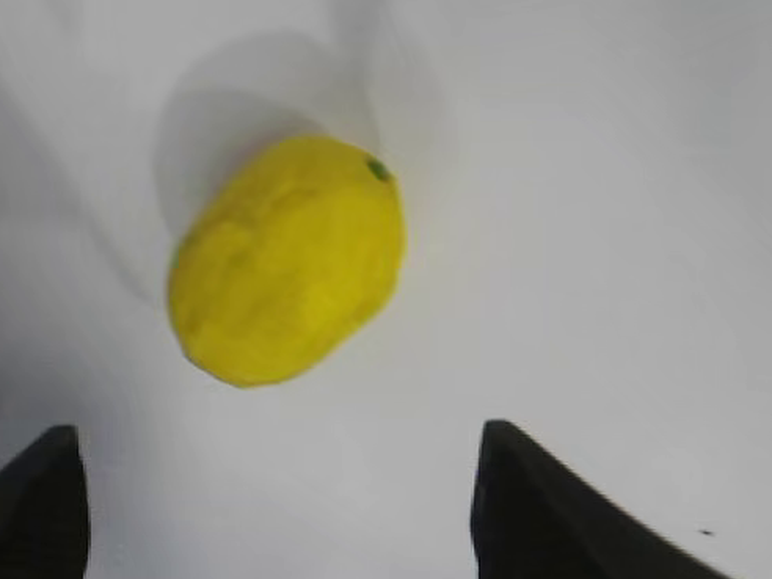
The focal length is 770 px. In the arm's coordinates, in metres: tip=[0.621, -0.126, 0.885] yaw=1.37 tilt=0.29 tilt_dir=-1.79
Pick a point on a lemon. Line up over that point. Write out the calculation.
Lemon: pixel (289, 261)
Going straight down, the gripper lands at: (342, 333)
Gap right in the picture ~ -0.011 m
Gap up in the picture ~ 0.016 m
Picture right, in the arm's axes = (cos(yaw), sin(yaw)) = (cos(1.37), sin(1.37)) = (0.199, 0.980)
Picture up, in the arm's axes = (-sin(yaw), cos(yaw)) = (-0.980, 0.199)
Move = gap right * picture right + gap up * picture up = -0.011 * (0.199, 0.980) + 0.016 * (-0.980, 0.199) = (-0.018, -0.008) m
Target = tip + move = (0.621, -0.126) + (-0.018, -0.008) = (0.603, -0.134) m
Distance to move = sqrt((-0.018)**2 + (-0.008)**2) = 0.01970 m
Lined up to begin with (within 0.02 m)? 0.01970 < 0.02, so yes
